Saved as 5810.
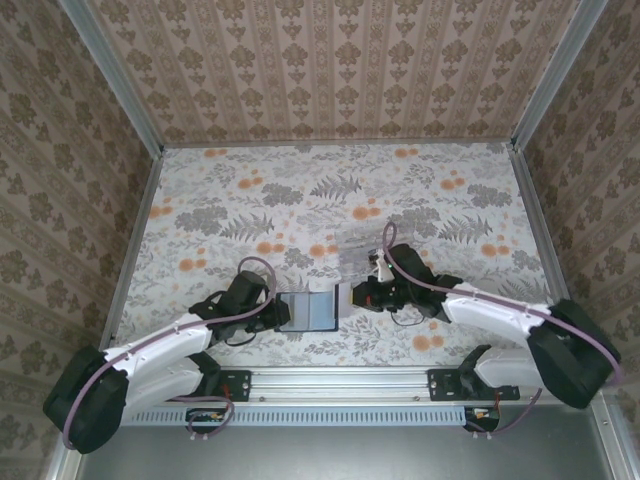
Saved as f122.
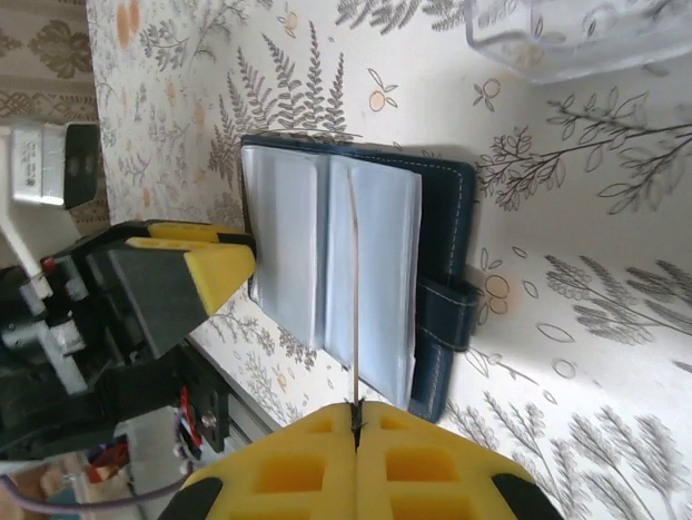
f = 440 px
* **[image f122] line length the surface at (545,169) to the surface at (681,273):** 44 millimetres
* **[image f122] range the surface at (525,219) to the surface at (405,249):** 43 millimetres
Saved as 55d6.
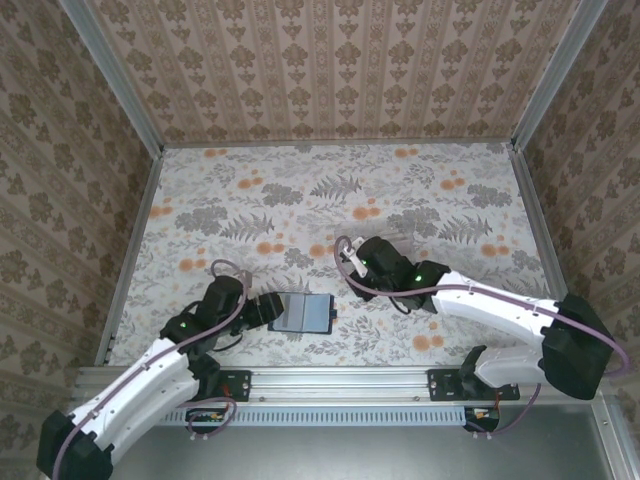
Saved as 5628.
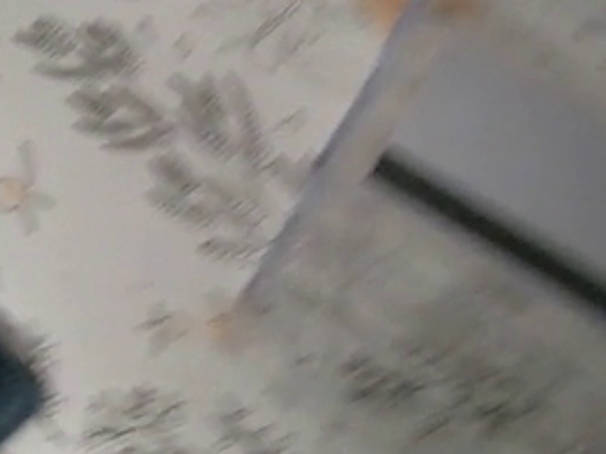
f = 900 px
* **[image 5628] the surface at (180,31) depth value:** 228 millimetres
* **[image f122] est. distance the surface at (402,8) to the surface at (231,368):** 274 millimetres
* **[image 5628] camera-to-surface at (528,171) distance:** 227 millimetres
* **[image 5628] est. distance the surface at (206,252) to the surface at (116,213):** 24 millimetres
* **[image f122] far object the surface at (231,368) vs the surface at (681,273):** The surface at (231,368)
